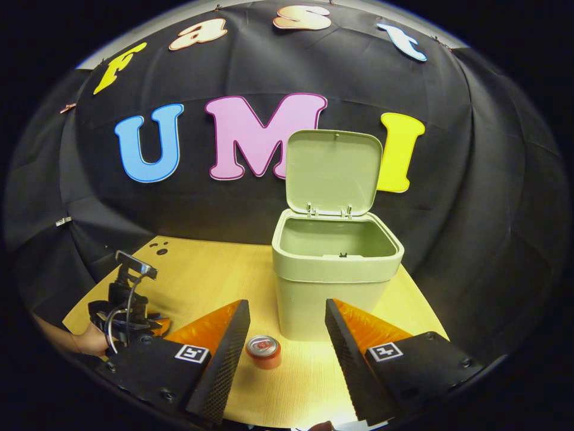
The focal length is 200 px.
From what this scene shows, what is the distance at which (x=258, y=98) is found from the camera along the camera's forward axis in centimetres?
44.5

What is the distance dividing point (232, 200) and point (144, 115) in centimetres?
50.0

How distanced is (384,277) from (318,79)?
22.43 inches

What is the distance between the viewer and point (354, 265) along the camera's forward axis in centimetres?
22.8

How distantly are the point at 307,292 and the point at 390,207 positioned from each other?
513 mm

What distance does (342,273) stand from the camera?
234mm

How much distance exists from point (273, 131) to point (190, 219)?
0.497 m

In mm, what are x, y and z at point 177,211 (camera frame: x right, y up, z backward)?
(-437, 24, -676)

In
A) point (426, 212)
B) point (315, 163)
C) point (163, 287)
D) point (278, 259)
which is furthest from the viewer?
point (426, 212)

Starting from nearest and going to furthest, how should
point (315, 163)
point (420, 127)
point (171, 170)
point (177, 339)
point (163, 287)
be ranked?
point (177, 339)
point (315, 163)
point (420, 127)
point (163, 287)
point (171, 170)

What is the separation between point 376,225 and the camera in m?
0.357

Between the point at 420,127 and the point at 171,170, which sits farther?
the point at 171,170

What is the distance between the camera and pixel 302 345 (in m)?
0.330

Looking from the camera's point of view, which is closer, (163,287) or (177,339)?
(177,339)

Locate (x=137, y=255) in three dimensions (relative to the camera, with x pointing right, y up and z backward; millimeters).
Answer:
(-683, -199, -661)

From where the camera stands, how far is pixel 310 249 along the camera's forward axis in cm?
48.0

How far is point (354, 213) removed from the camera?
1.340 ft

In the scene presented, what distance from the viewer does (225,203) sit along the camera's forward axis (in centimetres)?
64.6

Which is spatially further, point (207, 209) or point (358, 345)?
point (207, 209)

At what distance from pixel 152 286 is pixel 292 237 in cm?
52.1

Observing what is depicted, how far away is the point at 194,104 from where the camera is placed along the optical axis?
1.448ft

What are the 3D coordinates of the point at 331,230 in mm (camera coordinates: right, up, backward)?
(105, -39, -442)

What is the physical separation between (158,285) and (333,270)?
23.39 inches
